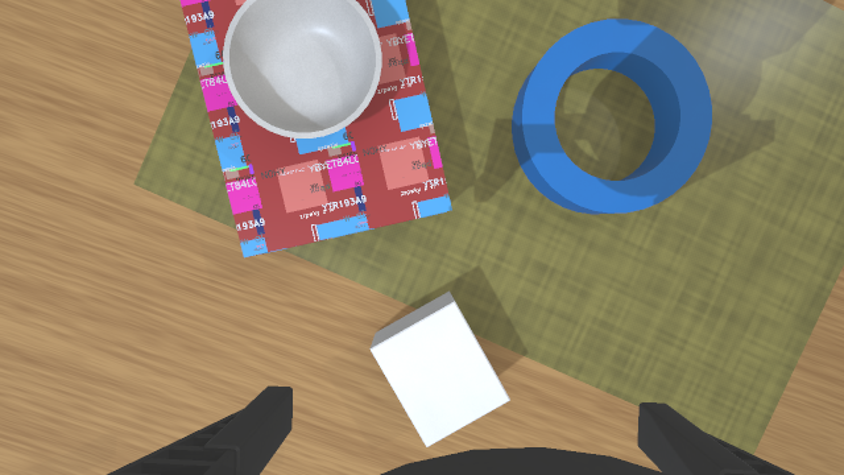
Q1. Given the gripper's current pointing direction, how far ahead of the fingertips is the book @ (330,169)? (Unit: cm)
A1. 10.4 cm

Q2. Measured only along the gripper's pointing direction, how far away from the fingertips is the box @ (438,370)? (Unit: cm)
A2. 10.9 cm

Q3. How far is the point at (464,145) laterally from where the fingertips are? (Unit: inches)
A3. right by 0.5 in

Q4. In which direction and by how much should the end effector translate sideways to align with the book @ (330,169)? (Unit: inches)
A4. left by 2.6 in

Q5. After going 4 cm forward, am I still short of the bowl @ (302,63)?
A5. yes

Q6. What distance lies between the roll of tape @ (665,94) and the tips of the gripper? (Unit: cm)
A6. 23.4 cm

